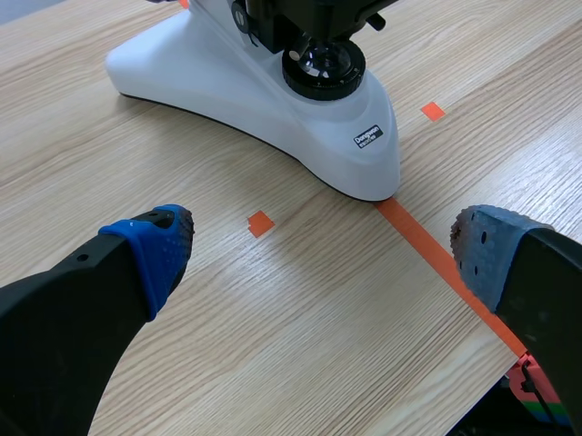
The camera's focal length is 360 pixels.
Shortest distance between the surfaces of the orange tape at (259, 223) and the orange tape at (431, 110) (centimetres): 19.4 centimetres
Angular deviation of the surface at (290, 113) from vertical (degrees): 34 degrees
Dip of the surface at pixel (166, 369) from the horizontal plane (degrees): 0 degrees
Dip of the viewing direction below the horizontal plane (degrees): 63 degrees
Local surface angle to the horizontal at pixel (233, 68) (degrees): 26 degrees
